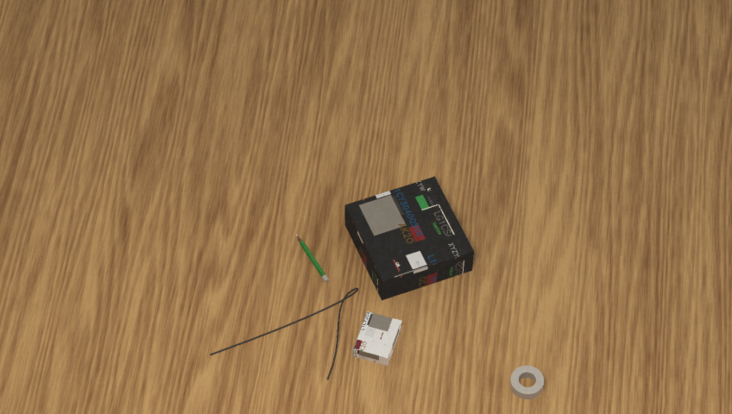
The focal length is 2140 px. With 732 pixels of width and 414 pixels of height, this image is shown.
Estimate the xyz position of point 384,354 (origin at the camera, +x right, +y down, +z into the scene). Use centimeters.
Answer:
(3.4, 27.1, 392.3)

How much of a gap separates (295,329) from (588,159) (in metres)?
0.696

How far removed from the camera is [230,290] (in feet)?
13.237

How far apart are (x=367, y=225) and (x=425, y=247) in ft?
0.390

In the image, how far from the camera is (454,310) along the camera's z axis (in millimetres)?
4015

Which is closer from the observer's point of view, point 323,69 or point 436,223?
point 436,223

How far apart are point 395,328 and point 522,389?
0.262 m

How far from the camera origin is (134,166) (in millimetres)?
4203

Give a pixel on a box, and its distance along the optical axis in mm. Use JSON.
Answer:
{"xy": [377, 338], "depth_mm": 3943}

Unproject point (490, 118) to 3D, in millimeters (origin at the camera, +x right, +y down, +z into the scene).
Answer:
(250, -177, 4284)

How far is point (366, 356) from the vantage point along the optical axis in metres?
3.937

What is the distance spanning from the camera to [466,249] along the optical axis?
13.173ft

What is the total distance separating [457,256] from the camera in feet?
13.146

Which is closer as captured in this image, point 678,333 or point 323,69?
point 678,333

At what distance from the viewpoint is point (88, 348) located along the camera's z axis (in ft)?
12.978

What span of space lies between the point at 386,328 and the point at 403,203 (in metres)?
0.261

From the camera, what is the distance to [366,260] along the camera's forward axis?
4.044 meters
